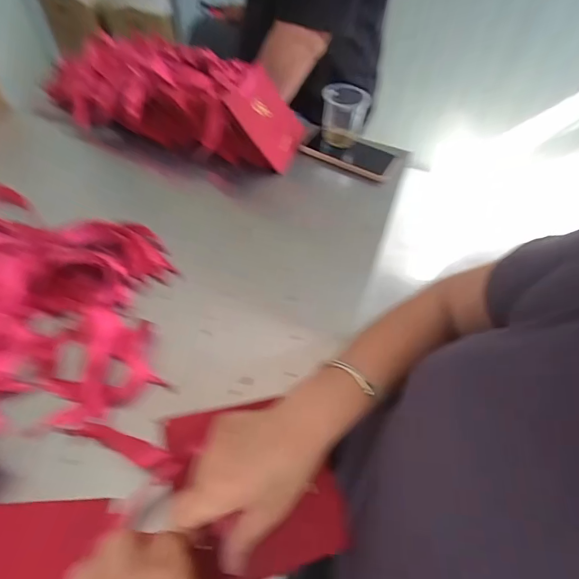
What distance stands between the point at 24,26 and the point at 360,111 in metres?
1.220

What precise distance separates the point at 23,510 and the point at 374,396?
1.021 feet

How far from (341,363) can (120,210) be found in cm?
54.3

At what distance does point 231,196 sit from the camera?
68.0 centimetres

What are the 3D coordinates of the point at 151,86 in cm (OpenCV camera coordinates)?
(-21.7, -32.0, 58.5)

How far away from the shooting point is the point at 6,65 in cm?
115.1

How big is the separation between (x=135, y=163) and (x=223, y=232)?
0.192 metres

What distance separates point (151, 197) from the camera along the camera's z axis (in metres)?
0.667

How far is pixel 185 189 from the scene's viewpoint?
0.674 metres

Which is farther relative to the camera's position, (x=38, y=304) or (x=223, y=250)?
(x=223, y=250)

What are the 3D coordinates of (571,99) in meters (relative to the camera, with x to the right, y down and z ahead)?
(1.293, -0.868, 1.647)

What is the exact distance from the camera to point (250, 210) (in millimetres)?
691

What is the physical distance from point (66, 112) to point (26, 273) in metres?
0.442

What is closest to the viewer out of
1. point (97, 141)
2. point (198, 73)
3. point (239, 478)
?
point (239, 478)

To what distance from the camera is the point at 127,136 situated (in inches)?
25.37

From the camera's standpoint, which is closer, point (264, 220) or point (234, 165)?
point (234, 165)

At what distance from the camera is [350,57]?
965 mm

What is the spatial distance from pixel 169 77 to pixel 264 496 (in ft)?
2.000

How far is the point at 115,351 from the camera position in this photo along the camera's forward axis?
39.5 centimetres

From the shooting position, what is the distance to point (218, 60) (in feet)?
1.955

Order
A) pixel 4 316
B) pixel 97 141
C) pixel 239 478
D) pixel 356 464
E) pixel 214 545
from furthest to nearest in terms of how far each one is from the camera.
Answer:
pixel 97 141 → pixel 4 316 → pixel 356 464 → pixel 214 545 → pixel 239 478

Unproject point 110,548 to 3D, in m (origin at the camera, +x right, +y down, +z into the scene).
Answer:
(-0.116, 0.168, 0.237)
